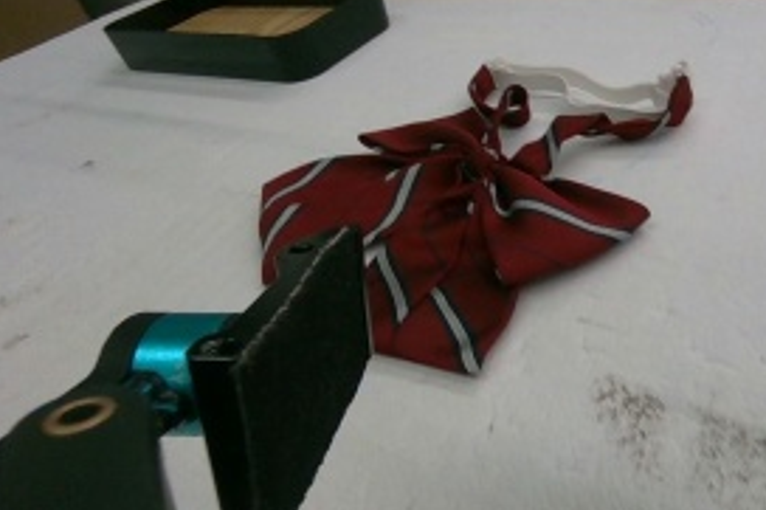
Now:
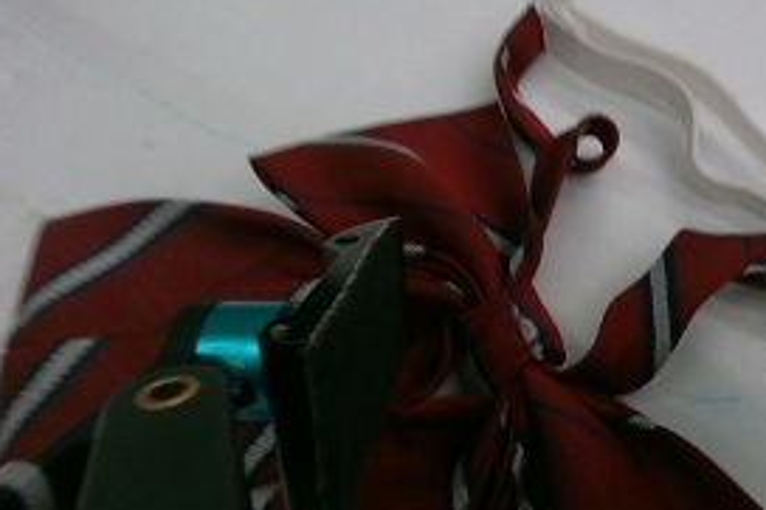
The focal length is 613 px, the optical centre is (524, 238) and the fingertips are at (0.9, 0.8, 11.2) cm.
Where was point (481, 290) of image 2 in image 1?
[467, 152]
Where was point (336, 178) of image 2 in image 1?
[400, 136]
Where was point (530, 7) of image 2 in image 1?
[483, 66]
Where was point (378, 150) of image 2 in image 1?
[419, 124]
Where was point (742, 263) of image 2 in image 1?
[583, 119]
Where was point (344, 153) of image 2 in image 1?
[402, 128]
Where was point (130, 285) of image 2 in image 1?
[309, 195]
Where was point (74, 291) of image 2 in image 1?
[283, 196]
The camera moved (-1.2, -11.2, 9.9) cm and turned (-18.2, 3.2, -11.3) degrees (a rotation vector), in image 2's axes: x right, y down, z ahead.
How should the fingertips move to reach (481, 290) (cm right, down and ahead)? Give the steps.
In image 1: (467, 152)
Lens distortion: small
Without the rotation = (467, 152) rotated by (18.2, -3.2, 11.3) degrees = (465, -78)
Disparity in y = -78 - 290 = -368 px
Pixels from centre = -78 - 238 = -316 px
Depth = (focal length * move down - pixels from centre * move ahead) / disparity = (613 * (-11.2) - (-316) * 9.9) / (-368) = (-6865.6 - (-3128.4)) / (-368) = -3737.2 / (-368) = 10.2 cm
Right of the camera = (x - centre x) * depth / focal length = (481 - 524) * 10.2 / 613 = -0.7 cm
Down from the camera = (y - centre y) * depth / focal length = (290 - 238) * 10.2 / 613 = 0.9 cm
From the fingertips = (right, down, depth) - fingertips = (-0.7, 0.9, 10.2) - (0.9, 0.8, 11.2) = (-1.6, 0.1, -1.0) cm
If I closed now, would that point be between the fingertips? yes
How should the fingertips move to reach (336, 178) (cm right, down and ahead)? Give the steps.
In image 1: (400, 136)
Lens distortion: small
Without the rotation = (400, 136) rotated by (18.2, -3.2, 11.3) degrees = (393, -115)
Disparity in y = -115 - 178 = -293 px
Pixels from centre = -115 - 238 = -353 px
Depth = (focal length * move down - pixels from centre * move ahead) / disparity = (613 * (-11.2) - (-353) * 9.9) / (-293) = (-6865.6 - (-3494.7)) / (-293) = -3370.9 / (-293) = 11.5 cm
Right of the camera = (x - centre x) * depth / focal length = (336 - 524) * 11.5 / 613 = -3.5 cm
Down from the camera = (y - centre y) * depth / focal length = (178 - 238) * 11.5 / 613 = -1.1 cm
From the fingertips = (right, down, depth) - fingertips = (-3.5, -1.1, 11.5) - (0.9, 0.8, 11.2) = (-4.4, -1.9, 0.3) cm
If I closed now, would that point be between the fingertips? maybe
